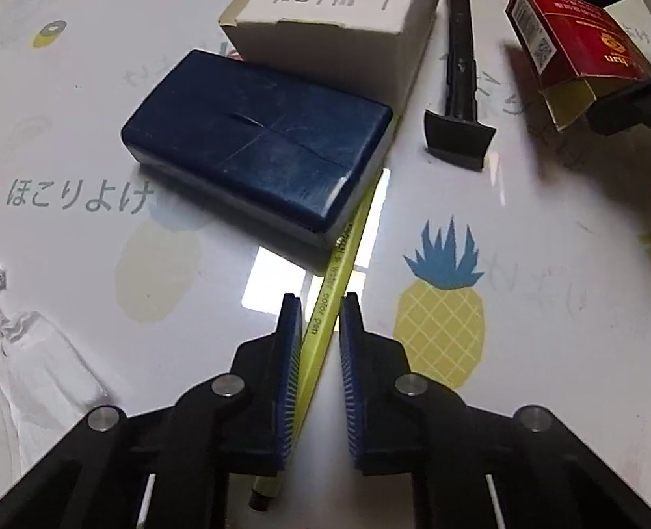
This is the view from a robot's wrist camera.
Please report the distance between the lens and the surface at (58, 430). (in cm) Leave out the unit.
11.7
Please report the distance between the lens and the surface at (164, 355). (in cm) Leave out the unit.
12.7
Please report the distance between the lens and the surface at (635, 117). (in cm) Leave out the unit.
10.8
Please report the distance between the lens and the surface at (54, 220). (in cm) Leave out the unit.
14.1
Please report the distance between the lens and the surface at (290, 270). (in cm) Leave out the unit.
13.6
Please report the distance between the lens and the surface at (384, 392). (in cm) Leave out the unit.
8.4
